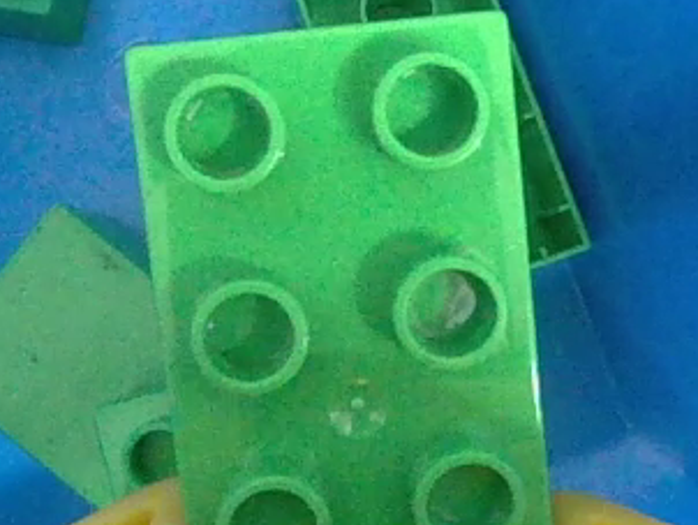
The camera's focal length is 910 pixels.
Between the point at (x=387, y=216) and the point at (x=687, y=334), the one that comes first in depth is the point at (x=387, y=216).
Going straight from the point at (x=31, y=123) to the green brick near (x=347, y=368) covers 0.115 meters.
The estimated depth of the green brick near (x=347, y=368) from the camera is 0.075 meters.
